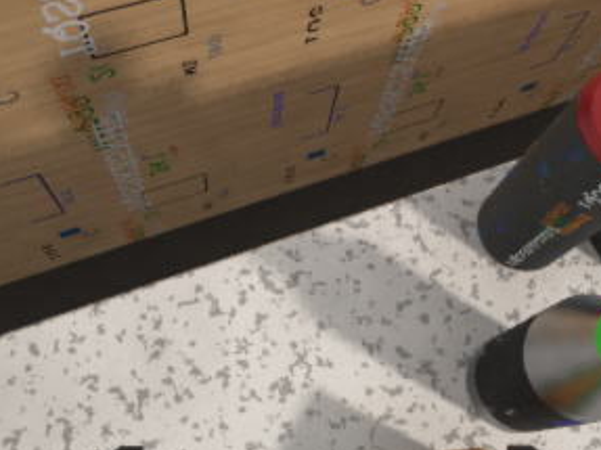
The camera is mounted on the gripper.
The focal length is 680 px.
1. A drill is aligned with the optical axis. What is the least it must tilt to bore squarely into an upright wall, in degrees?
69
